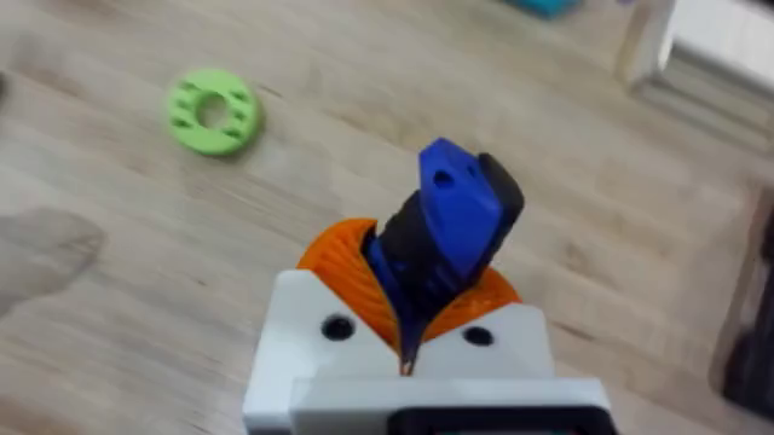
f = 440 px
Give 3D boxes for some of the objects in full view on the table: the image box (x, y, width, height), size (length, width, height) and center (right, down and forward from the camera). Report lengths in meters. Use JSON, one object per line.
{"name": "green plastic ring", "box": [168, 69, 97, 87], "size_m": [0.092, 0.090, 0.022], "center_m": [-0.179, -0.110, 0.470]}

